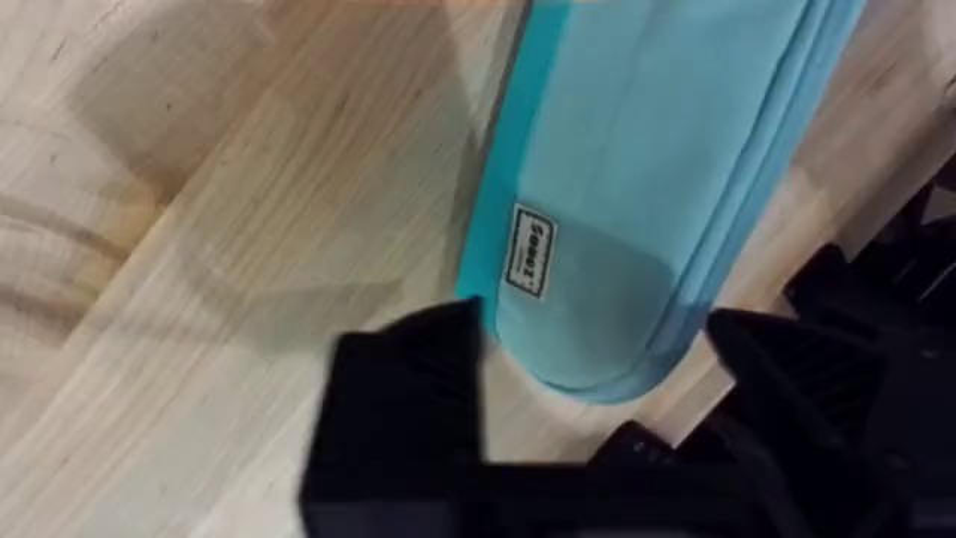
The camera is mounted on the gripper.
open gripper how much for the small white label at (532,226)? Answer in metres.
0.017 metres
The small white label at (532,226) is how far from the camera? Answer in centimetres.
21.4 centimetres
